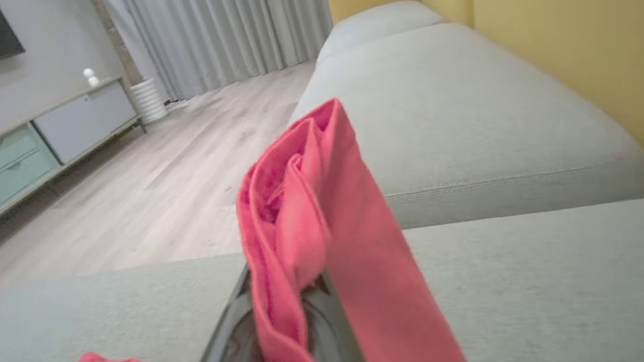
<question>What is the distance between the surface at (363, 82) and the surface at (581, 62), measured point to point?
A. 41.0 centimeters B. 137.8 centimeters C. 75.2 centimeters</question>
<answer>A.</answer>
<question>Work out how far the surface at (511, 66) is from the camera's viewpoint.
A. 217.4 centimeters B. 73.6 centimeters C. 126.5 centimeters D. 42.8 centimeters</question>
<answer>B.</answer>
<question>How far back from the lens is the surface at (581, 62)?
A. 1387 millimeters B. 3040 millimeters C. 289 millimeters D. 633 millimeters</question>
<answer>D.</answer>
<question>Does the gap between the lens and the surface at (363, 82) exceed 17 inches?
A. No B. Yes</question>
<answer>B.</answer>
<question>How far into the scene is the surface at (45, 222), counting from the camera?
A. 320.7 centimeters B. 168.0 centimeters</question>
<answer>B.</answer>
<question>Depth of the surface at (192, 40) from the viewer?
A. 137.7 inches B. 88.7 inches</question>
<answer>A.</answer>
